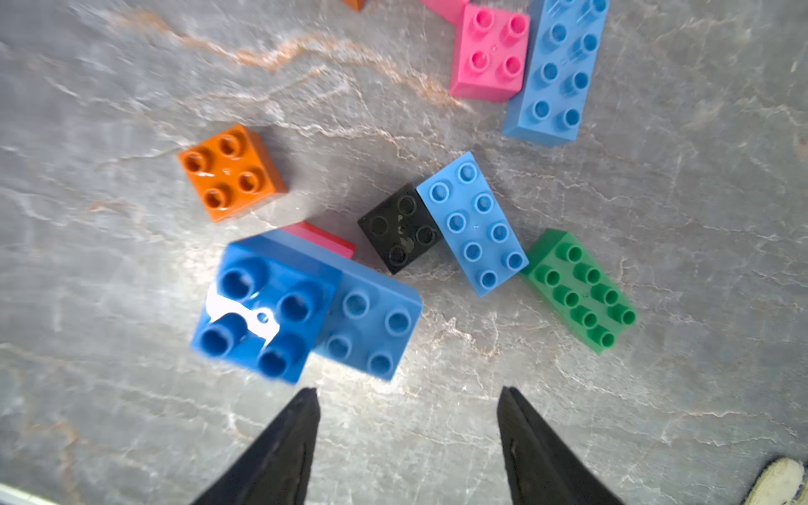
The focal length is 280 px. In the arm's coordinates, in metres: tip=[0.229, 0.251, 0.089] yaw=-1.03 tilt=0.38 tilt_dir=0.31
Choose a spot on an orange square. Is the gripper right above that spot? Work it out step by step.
Orange square: pixel (232, 173)
Where the gripper would land: (397, 324)
Error right in the image ≈ -0.077 m
Error up in the image ≈ 0.076 m
Image right, in the arm's axes = (cos(yaw), sin(yaw)) = (cos(-1.03), sin(-1.03)) = (0.515, -0.857)
Image up, in the arm's axes = (-sin(yaw), cos(yaw)) = (0.857, 0.515)
Move = error right × image right + error up × image up = -0.077 × (0.515, -0.857) + 0.076 × (0.857, 0.515) = (0.025, 0.105) m
New position = tip + move = (0.229, 0.251) + (0.025, 0.105) = (0.254, 0.356) m
Length of the move = √(0.025² + 0.105²) = 0.108 m
Lined up (within 0.02 m)? 0.108 ≥ 0.02, so no
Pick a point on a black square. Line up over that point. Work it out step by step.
Black square: pixel (400, 228)
Where the gripper would land: (397, 324)
Error right in the image ≈ 0.001 m
Error up in the image ≈ 0.053 m
Image right, in the arm's axes = (cos(yaw), sin(yaw)) = (cos(-1.03), sin(-1.03)) = (0.515, -0.857)
Image up, in the arm's axes = (-sin(yaw), cos(yaw)) = (0.857, 0.515)
Move = error right × image right + error up × image up = 0.001 × (0.515, -0.857) + 0.053 × (0.857, 0.515) = (0.046, 0.026) m
New position = tip + move = (0.229, 0.251) + (0.046, 0.026) = (0.275, 0.277) m
Length of the move = √(0.046² + 0.026²) = 0.053 m
Already lined up (within 0.02 m)? 0.053 ≥ 0.02, so no
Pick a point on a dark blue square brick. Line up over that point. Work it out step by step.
Dark blue square brick: pixel (261, 314)
Where the gripper would land: (397, 324)
Error right in the image ≈ -0.045 m
Error up in the image ≈ 0.032 m
Image right, in the arm's axes = (cos(yaw), sin(yaw)) = (cos(-1.03), sin(-1.03)) = (0.515, -0.857)
Image up, in the arm's axes = (-sin(yaw), cos(yaw)) = (0.857, 0.515)
Move = error right × image right + error up × image up = -0.045 × (0.515, -0.857) + 0.032 × (0.857, 0.515) = (0.004, 0.055) m
New position = tip + move = (0.229, 0.251) + (0.004, 0.055) = (0.233, 0.306) m
Length of the move = √(0.004² + 0.055²) = 0.055 m
Already lined up (within 0.02 m)? 0.055 ≥ 0.02, so no
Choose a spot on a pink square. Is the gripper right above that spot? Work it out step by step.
Pink square: pixel (489, 53)
Where the gripper would land: (397, 324)
Error right in the image ≈ 0.042 m
Error up in the image ≈ 0.130 m
Image right, in the arm's axes = (cos(yaw), sin(yaw)) = (cos(-1.03), sin(-1.03)) = (0.515, -0.857)
Image up, in the arm's axes = (-sin(yaw), cos(yaw)) = (0.857, 0.515)
Move = error right × image right + error up × image up = 0.042 × (0.515, -0.857) + 0.130 × (0.857, 0.515) = (0.133, 0.031) m
New position = tip + move = (0.229, 0.251) + (0.133, 0.031) = (0.362, 0.282) m
Length of the move = √(0.133² + 0.031²) = 0.137 m
Lined up (within 0.02 m)? 0.137 ≥ 0.02, so no
